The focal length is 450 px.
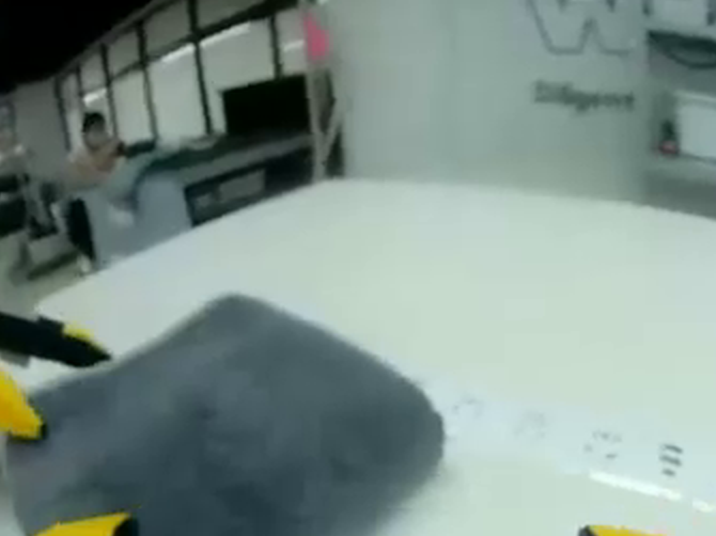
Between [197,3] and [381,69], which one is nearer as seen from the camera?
[381,69]

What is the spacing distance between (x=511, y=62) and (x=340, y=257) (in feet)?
8.33

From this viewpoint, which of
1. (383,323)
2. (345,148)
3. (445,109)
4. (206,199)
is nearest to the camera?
(383,323)

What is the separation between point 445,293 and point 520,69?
259.8 centimetres

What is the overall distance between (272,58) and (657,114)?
3311mm

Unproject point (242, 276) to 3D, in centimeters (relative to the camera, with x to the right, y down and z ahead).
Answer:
(-13.7, 0.9, 53.1)

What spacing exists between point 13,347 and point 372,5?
10.893 ft

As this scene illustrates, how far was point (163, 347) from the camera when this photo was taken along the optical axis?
0.830 feet

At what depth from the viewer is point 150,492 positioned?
160 millimetres

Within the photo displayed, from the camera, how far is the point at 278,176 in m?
2.81

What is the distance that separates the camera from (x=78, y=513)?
0.469 feet

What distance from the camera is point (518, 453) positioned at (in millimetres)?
227

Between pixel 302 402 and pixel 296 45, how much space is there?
4182 mm

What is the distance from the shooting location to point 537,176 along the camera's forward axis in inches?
105.37

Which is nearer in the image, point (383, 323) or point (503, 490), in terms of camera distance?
point (503, 490)

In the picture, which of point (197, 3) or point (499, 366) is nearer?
point (499, 366)

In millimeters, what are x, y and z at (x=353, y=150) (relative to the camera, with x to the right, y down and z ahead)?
(-29, -907, 3417)

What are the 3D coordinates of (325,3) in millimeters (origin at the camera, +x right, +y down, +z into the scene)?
(-230, -2077, 3098)

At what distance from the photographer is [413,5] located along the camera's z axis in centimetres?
274.1

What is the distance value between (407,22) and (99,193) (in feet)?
7.52

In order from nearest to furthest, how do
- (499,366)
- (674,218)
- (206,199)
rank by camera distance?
(499,366)
(674,218)
(206,199)

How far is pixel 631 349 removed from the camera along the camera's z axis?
1.000 feet

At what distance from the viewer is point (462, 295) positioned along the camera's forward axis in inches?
16.58
